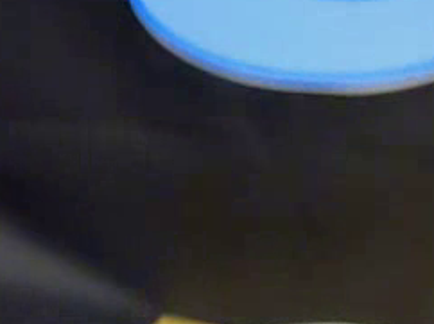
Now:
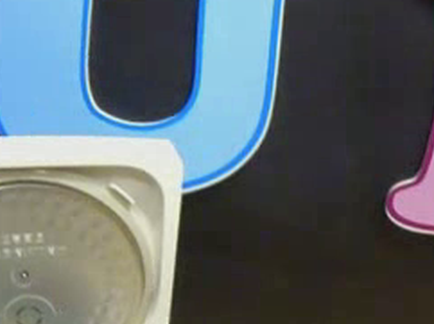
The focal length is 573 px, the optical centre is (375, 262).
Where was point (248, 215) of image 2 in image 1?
out of view
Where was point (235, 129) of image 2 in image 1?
out of view
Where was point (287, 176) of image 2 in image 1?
out of view
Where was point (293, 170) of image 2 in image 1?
out of view
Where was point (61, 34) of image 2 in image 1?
out of view
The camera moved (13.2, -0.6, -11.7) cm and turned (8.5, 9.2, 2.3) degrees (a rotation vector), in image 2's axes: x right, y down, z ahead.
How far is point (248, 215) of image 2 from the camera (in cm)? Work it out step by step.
In image 1: out of view, so can't triangulate
Estimated depth ≈ 53.0 cm
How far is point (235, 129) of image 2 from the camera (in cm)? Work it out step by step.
In image 1: out of view, so can't triangulate
Estimated depth ≈ 48.4 cm
